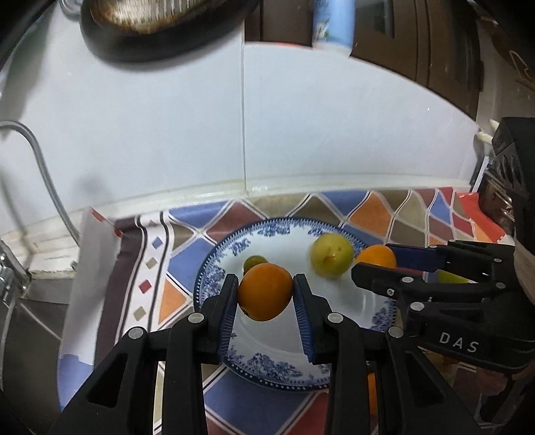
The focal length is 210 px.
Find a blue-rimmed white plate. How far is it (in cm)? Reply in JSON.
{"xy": [266, 354], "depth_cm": 15.2}
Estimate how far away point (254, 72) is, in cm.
18.7
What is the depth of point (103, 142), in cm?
18.8
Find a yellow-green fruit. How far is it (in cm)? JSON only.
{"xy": [331, 253], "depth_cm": 19.6}
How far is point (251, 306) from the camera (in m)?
0.11
